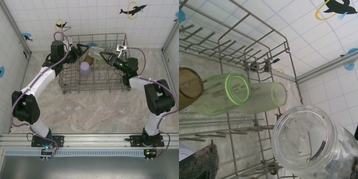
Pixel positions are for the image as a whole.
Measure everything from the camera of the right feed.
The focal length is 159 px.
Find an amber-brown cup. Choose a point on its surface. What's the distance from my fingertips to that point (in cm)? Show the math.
Where the fingertips would meet: pixel (294, 152), depth ≈ 9.6 cm
Amber-brown cup: pixel (179, 90), depth ≈ 21.2 cm
Forward = object depth − fingertip depth = 21.2 − 9.6 = 11.6 cm
Right of the fingertips ≈ -15.4 cm
Down from the fingertips ≈ -4.2 cm
Total distance = √(forward² + right² + down²) = √(11.6² + (-15.4)² + (-4.2)²) = 19.7 cm
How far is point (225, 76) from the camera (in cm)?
28.6
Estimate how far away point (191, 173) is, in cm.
7.1
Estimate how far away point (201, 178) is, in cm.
8.2
